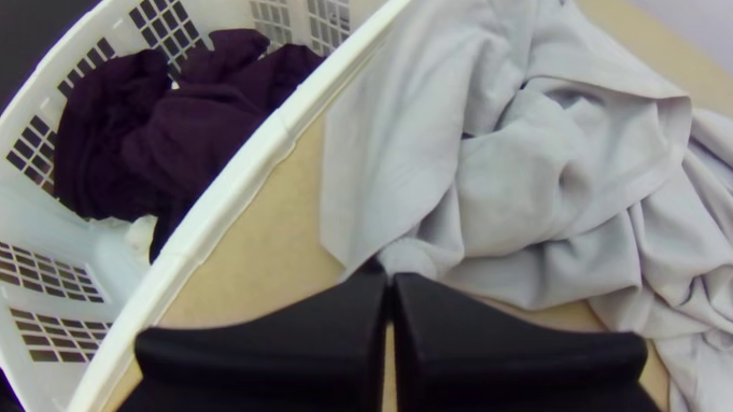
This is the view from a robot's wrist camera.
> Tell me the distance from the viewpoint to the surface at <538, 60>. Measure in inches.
That's 7 inches.
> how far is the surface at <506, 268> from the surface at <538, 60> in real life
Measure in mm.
Around 120 millimeters, point to point.
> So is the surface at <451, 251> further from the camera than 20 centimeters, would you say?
nope
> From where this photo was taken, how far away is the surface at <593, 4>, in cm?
29 centimeters or so.
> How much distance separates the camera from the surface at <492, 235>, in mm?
Depth: 164 millimeters.
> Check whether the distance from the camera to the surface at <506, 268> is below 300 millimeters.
yep
